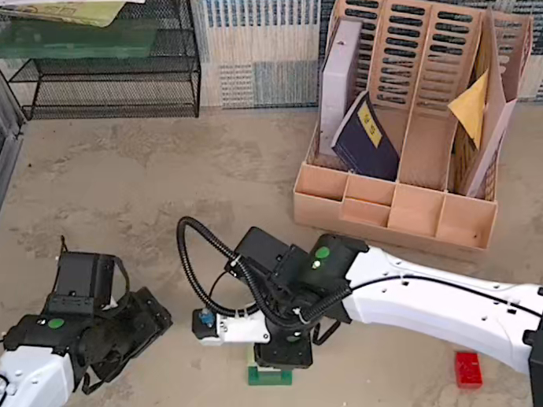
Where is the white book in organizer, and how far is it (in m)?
(339, 70), 0.992 m
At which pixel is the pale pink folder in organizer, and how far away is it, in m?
(482, 183), 0.952 m
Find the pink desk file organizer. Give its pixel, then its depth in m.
(418, 101), 1.180 m
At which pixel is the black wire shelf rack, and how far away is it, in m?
(142, 57), 0.952 m
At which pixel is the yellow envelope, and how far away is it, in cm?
(469, 109), 88.0 cm
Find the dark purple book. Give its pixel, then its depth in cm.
(363, 142), 104.3 cm
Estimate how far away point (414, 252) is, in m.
1.022
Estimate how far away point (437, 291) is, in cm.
53.7
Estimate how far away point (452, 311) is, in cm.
52.1
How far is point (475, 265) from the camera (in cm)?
100.9
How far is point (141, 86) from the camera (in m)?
1.217
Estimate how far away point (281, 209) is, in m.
1.084
